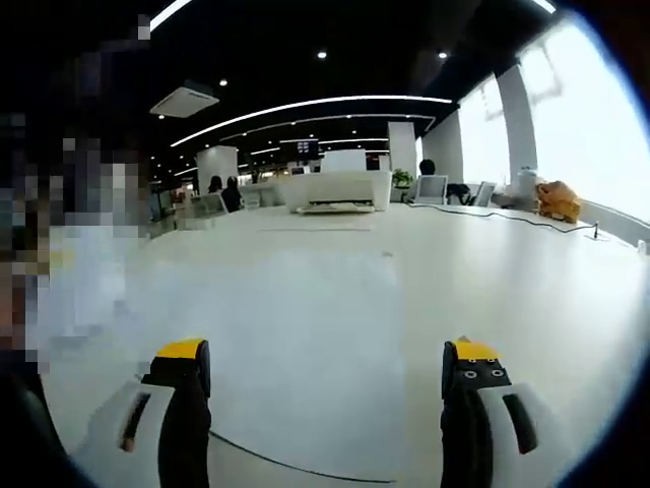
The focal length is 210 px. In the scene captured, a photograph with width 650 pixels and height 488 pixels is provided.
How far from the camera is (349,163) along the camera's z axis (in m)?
0.977

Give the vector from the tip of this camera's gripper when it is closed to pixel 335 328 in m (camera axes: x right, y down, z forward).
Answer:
(-0.003, 0.008, 0.031)

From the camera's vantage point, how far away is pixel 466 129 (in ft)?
9.670

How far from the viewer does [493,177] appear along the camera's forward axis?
2397 mm

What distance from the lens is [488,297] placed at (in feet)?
0.549

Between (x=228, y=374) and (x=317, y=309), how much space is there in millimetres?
99

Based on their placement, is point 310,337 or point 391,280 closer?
point 310,337

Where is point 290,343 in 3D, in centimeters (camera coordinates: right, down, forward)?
(-2.5, 6.9, 14.4)

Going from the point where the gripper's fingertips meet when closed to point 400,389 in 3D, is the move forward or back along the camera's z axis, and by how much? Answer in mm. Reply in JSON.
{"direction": "back", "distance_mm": 33}

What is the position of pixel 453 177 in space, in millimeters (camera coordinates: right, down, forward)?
(2808, -1540, 3917)

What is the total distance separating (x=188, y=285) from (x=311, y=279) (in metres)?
0.168

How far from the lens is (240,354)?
13.0 cm

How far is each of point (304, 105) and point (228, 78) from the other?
5.945 ft

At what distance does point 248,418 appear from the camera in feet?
0.260

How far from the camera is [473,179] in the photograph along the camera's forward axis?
9.961ft

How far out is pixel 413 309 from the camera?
0.566ft

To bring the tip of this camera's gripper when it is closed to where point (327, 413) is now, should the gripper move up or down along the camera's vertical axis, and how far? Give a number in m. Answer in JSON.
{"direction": "down", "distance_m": 0.029}

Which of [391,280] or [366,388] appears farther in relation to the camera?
[391,280]

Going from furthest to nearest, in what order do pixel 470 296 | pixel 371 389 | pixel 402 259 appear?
1. pixel 402 259
2. pixel 470 296
3. pixel 371 389

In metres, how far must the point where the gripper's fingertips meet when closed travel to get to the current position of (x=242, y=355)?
0.073

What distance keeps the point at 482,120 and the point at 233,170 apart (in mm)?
6140

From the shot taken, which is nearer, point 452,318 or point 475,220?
point 452,318

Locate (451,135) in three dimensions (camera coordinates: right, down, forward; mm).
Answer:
(2811, -2497, 3697)

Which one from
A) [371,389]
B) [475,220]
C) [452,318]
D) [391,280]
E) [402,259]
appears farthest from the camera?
[475,220]

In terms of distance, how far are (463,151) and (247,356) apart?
4620mm

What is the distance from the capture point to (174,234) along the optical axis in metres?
0.647

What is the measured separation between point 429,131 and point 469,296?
6541 millimetres
